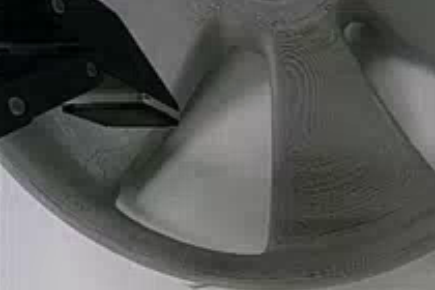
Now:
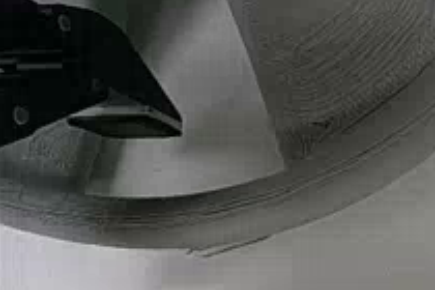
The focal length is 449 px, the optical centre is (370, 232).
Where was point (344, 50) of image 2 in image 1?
[337, 181]
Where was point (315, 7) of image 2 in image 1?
[330, 142]
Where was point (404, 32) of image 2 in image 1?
[382, 187]
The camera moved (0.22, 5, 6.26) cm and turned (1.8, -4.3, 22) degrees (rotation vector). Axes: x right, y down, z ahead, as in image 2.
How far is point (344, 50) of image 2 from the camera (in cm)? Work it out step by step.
Match in image 1: (337, 181)
Lens distortion: small
With the camera's turn undone = (337, 181) rotated by (-1.8, 4.3, -22) degrees = (356, 205)
Parallax in y = 205 − 50 = 155 px
Pixels from centre = 205 − 232 = -27 px
Depth = (focal length × move down − pixels from centre × move ahead) ÷ parallax = (449 × 5 − (-27) × 6.26) ÷ 155 = (2245 − (-169.02)) ÷ 155 = 2414.02 ÷ 155 = 15.6 cm
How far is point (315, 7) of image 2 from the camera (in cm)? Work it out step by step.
Match in image 1: (330, 142)
Lens distortion: small
With the camera's turn undone = (330, 142) rotated by (-1.8, 4.3, -22) degrees = (335, 172)
Parallax in y = 172 − 7 = 165 px
Pixels from centre = 172 − 232 = -60 px
Depth = (focal length × move down − pixels from centre × move ahead) ÷ parallax = (449 × 5 − (-60) × 6.26) ÷ 165 = (2245 − (-375.6)) ÷ 165 = 2620.6 ÷ 165 = 15.9 cm
